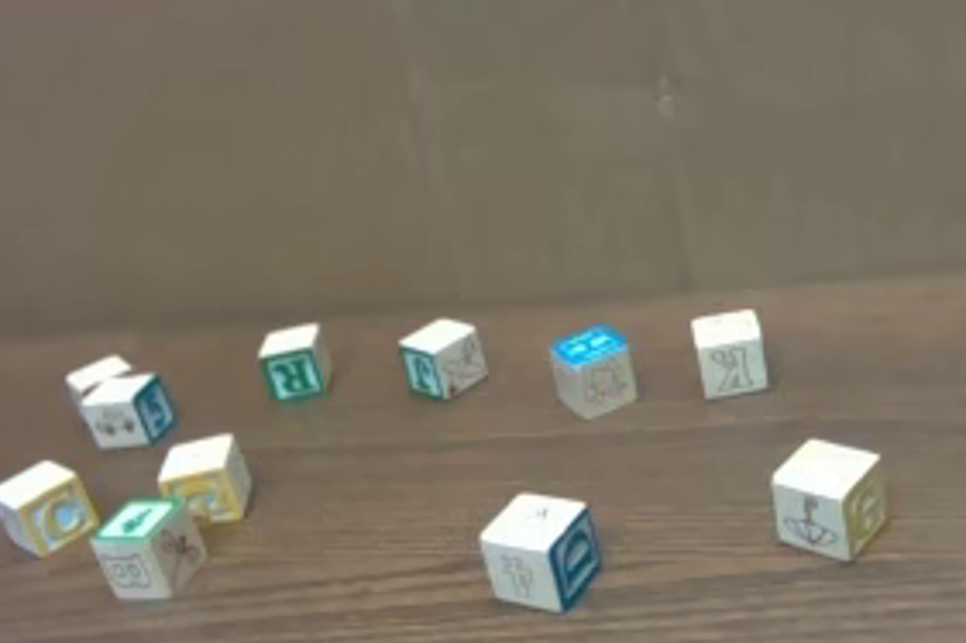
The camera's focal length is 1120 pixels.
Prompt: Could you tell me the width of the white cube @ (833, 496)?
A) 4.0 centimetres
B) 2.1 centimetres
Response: A)

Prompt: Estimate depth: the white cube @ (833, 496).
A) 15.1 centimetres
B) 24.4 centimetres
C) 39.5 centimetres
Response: C)

